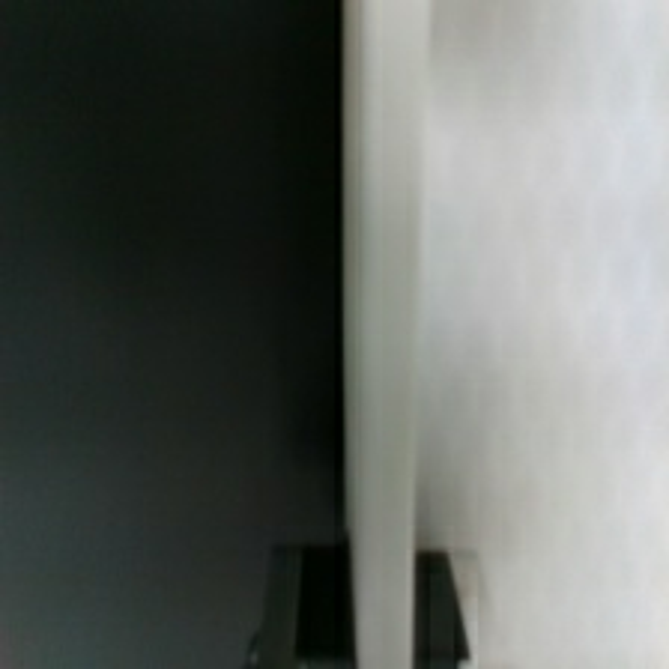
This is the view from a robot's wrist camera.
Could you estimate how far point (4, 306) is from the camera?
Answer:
0.103 meters
